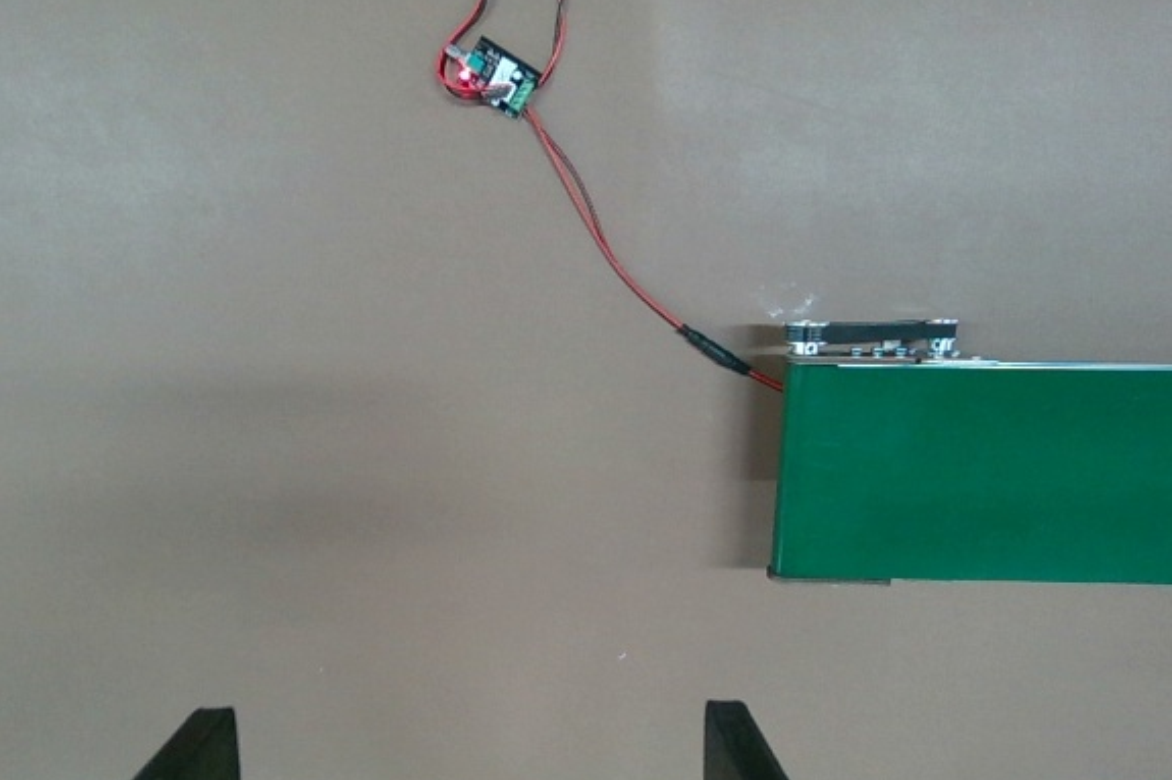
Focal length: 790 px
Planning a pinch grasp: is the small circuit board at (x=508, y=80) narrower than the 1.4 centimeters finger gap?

no

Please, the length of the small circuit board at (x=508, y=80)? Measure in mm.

approximately 49 millimeters

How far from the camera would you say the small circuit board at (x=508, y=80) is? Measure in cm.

approximately 53.3 centimeters

